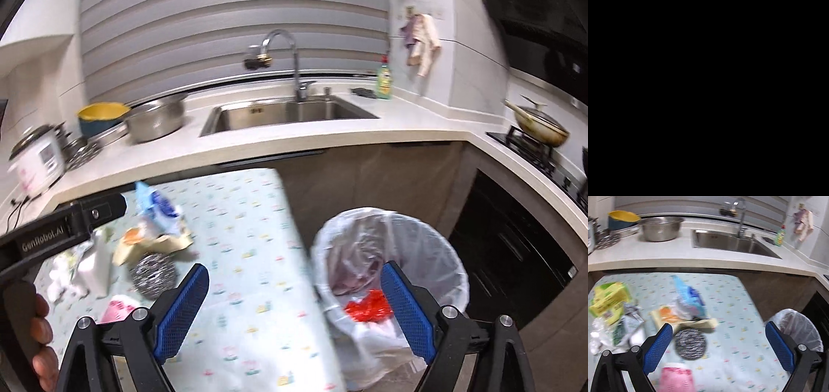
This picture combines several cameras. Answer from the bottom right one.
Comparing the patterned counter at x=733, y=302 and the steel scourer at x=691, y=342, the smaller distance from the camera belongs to the steel scourer.
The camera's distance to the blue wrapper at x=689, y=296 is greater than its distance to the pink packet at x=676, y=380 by 10.8 centimeters.
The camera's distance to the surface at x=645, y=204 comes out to 68.2 centimeters.
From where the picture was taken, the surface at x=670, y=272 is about 48.9 centimeters away.
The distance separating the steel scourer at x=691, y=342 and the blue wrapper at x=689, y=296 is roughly 10.4 centimeters.
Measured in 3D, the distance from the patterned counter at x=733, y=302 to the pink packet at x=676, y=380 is 30.1 centimeters.
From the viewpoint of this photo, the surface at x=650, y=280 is 43.3 centimeters away.
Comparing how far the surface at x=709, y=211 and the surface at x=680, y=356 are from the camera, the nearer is the surface at x=680, y=356.
